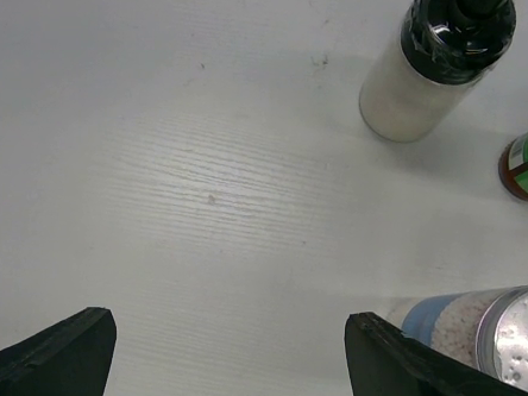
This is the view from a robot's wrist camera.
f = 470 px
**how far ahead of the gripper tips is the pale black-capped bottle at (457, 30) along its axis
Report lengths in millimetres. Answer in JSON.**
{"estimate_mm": 169}

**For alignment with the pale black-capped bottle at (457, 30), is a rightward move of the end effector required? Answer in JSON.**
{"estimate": true}

